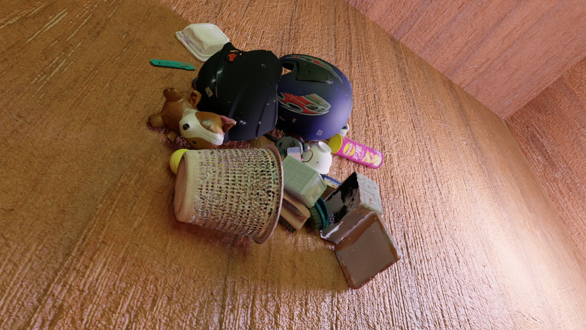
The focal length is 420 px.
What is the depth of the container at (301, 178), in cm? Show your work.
Edge pixels: (282, 161), (323, 192)
Real size across the line of sight ≈ 13.4 cm
Size in pixels = √((323 − 282)² + (192 − 161)²) = 51 px
Distance = focal length × real size ÷ size in pixels = 420 × 13.4 ÷ 51 = 110.4 cm
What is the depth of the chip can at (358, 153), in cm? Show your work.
Edge pixels: (328, 140), (382, 163)
Real size across the line of sight ≈ 20.8 cm
Size in pixels = √((382 − 328)² + (163 − 140)²) = 59 px
Distance = focal length × real size ÷ size in pixels = 420 × 20.8 ÷ 59 = 148.1 cm
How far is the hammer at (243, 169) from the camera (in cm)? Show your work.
Edge pixels: (199, 168), (276, 166)
Real size across the line of sight ≈ 20.6 cm
Size in pixels = √((276 − 199)² + (168 − 166)²) = 77 px
Distance = focal length × real size ÷ size in pixels = 420 × 20.6 ÷ 77 = 112.4 cm
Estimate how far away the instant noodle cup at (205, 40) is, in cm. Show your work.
Edge pixels: (190, 24), (215, 53)
Real size across the line of sight ≈ 12.9 cm
Size in pixels = √((215 − 190)² + (53 − 24)²) = 38 px
Distance = focal length × real size ÷ size in pixels = 420 × 12.9 ÷ 38 = 142.6 cm
